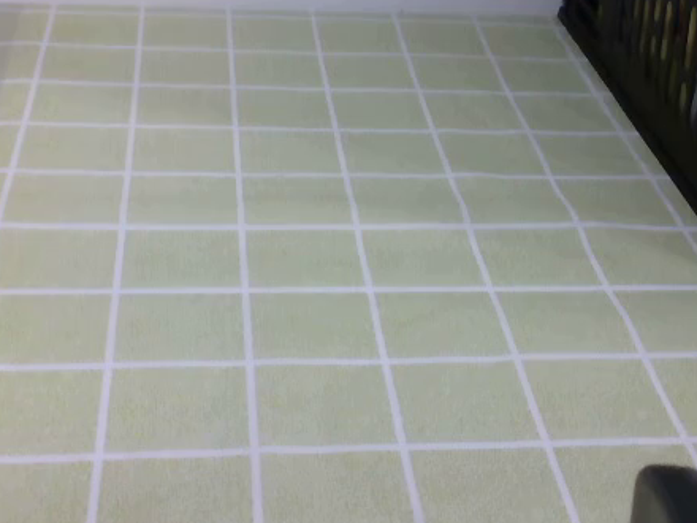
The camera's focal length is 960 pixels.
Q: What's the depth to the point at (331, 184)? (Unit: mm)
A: Around 438mm.
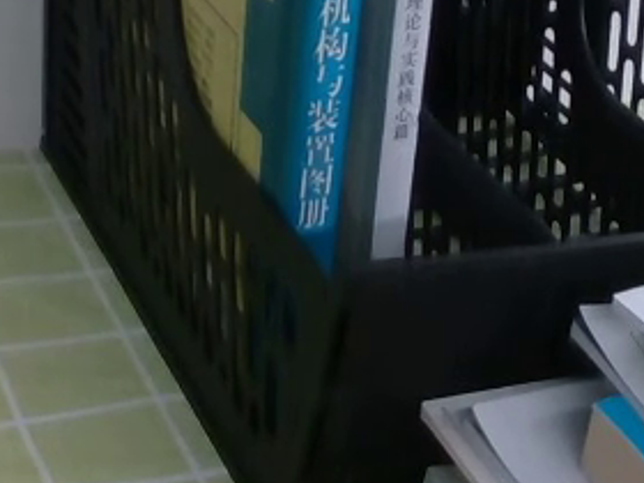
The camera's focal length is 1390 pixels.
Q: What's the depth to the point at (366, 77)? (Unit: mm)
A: Around 411mm.
